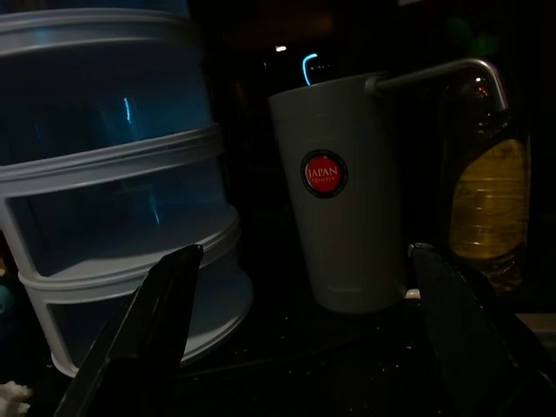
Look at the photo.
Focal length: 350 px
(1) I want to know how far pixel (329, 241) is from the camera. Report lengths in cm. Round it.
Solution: approx. 35cm
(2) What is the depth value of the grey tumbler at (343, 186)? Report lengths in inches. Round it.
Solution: approx. 13in
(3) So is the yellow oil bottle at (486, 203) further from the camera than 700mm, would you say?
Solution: no
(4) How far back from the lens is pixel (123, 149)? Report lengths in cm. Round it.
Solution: approx. 28cm
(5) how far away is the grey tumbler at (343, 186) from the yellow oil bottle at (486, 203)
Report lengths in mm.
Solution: approx. 159mm
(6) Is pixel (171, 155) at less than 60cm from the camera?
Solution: yes
